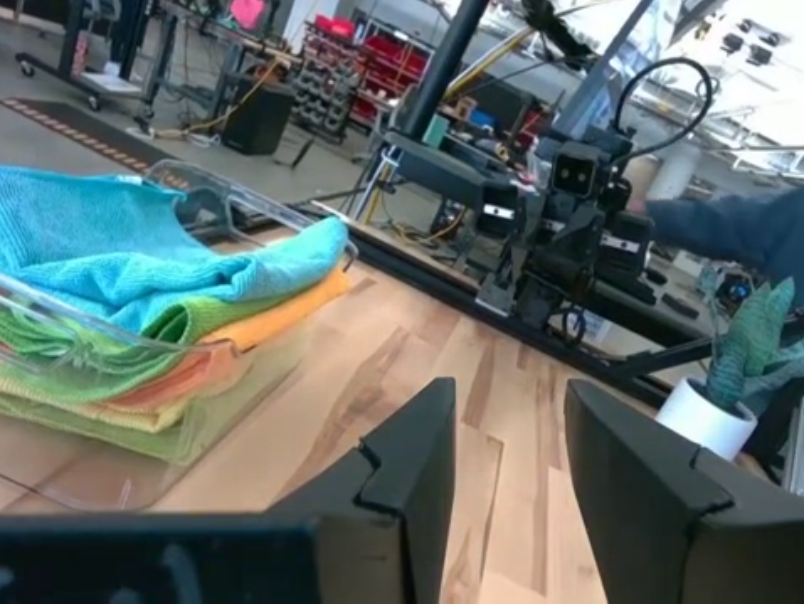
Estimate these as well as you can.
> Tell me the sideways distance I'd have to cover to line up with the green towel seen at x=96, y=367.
About 0.191 m left.
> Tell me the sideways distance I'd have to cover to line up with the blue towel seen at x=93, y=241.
About 0.232 m left.
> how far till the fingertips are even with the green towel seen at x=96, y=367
Estimated 0.143 m.
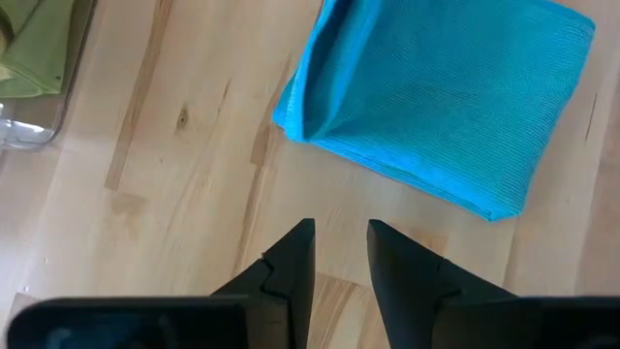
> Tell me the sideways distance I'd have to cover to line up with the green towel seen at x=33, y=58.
About 0.210 m left.
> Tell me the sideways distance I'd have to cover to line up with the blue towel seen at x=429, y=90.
About 0.069 m right.
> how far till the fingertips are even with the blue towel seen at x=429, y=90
Estimated 0.123 m.
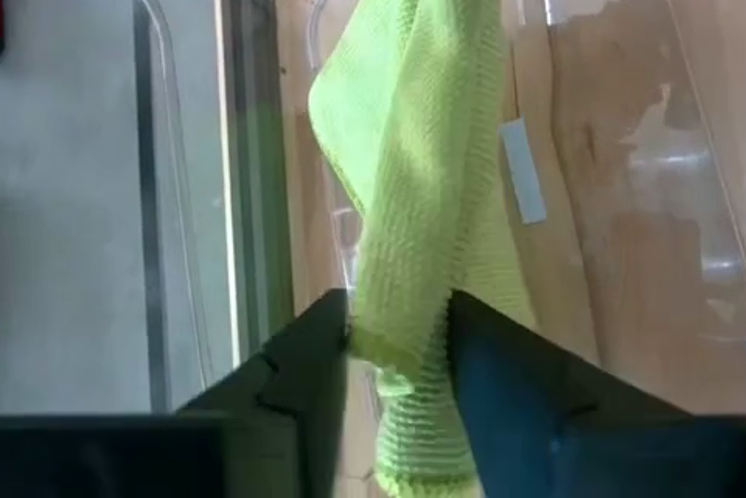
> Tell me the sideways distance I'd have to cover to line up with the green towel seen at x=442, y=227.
About 0.009 m right.
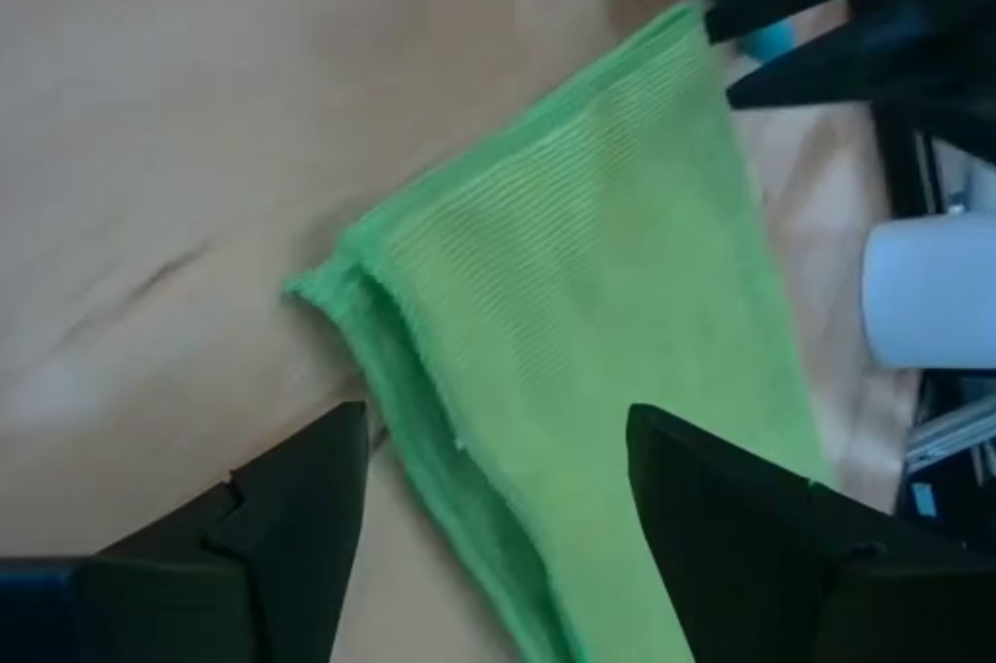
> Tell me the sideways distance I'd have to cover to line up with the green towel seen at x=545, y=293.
About 0.017 m right.
